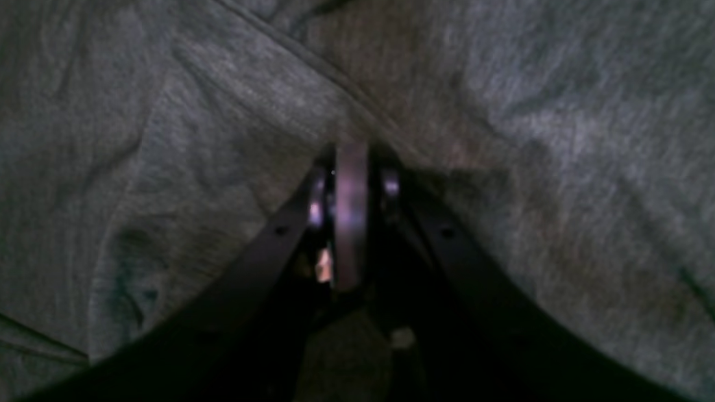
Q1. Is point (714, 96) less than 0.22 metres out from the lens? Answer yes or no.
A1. Yes

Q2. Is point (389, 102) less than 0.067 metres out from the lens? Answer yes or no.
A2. No

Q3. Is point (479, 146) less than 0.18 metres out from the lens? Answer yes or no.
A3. Yes

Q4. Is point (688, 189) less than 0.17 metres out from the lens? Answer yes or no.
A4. Yes

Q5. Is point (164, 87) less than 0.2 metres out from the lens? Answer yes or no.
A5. Yes

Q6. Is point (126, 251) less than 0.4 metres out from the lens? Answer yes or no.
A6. Yes

